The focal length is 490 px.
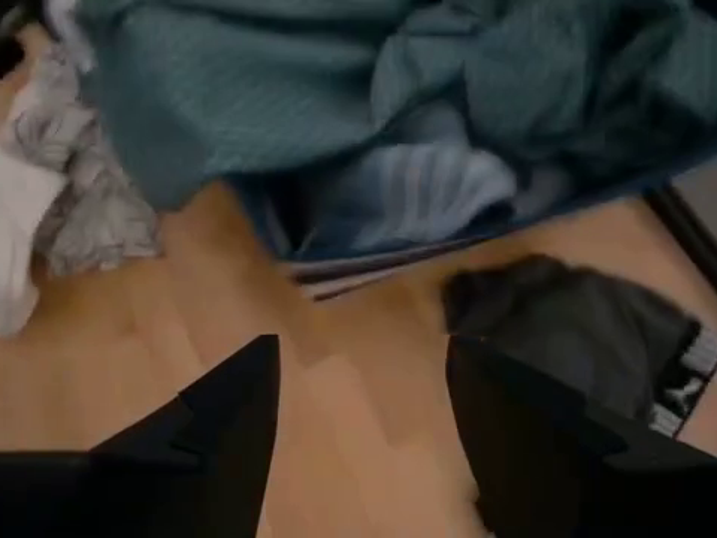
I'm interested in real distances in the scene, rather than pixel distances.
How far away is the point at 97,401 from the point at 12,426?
0.282 feet

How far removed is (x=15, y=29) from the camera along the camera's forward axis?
1.827 feet

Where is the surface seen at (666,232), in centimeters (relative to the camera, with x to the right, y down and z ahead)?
(30.3, -3.6, 50.1)

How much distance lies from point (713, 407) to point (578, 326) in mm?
141

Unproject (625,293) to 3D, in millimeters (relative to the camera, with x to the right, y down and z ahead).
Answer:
(246, 23, 468)

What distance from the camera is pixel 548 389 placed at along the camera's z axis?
3.14 inches

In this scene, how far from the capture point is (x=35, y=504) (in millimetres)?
33

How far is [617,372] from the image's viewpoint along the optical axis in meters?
0.442

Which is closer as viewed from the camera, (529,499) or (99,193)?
(529,499)

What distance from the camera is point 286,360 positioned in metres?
0.465

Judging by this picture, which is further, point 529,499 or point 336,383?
point 336,383

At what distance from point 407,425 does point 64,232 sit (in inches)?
14.84

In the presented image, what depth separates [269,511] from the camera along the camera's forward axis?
42.5cm

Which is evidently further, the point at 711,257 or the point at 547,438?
the point at 711,257

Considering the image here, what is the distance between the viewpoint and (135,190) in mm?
474

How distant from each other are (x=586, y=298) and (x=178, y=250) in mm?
401

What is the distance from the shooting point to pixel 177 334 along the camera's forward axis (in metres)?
0.469
